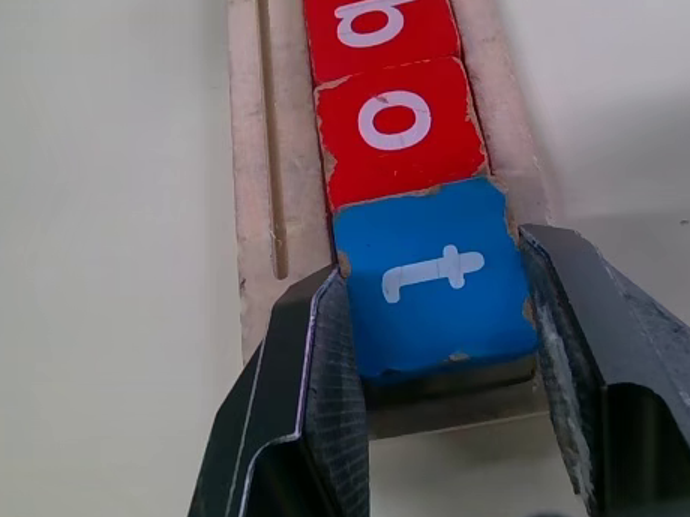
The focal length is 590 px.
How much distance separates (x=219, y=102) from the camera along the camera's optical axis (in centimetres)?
12.4

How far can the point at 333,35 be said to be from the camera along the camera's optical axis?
119 mm

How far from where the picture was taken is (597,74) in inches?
4.60

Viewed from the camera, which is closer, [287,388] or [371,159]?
[287,388]

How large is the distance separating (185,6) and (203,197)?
5.0 cm

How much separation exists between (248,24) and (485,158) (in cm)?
6.3

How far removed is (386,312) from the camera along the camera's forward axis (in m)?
0.094

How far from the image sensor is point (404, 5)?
0.119 metres

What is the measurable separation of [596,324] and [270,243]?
6.4cm

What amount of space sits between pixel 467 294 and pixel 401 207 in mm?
19

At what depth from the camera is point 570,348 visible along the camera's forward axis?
6.7 centimetres

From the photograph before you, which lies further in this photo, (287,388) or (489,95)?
(489,95)

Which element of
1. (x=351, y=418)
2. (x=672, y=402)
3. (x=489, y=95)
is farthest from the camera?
(x=489, y=95)

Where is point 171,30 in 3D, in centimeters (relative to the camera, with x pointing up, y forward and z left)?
(5.1, 13.3, 3.9)

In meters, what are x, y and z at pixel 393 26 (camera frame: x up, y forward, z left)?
(0.047, 0.117, -0.010)

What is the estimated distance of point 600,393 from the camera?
0.060m

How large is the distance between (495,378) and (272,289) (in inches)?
1.70

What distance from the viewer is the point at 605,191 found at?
0.356 ft

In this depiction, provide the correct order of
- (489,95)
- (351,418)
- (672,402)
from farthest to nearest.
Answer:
(489,95), (351,418), (672,402)

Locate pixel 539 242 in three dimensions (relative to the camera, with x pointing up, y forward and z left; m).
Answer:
(0.003, 0.089, -0.030)

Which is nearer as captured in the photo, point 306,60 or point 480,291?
point 480,291

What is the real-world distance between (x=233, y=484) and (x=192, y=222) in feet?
0.214

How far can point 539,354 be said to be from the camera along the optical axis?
0.289 feet
